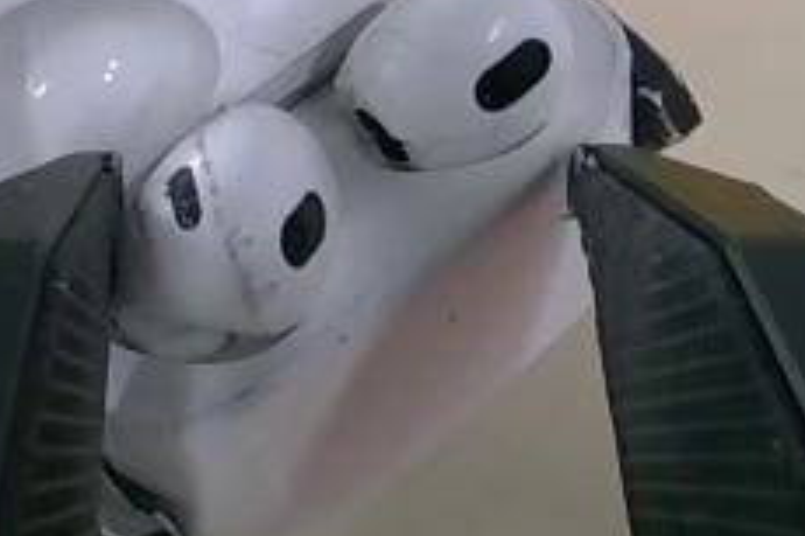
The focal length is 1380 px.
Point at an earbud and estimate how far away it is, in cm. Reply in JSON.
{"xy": [449, 82], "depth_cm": 10.8}
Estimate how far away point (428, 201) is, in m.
0.112
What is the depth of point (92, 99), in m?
0.108
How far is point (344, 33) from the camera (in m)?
0.113
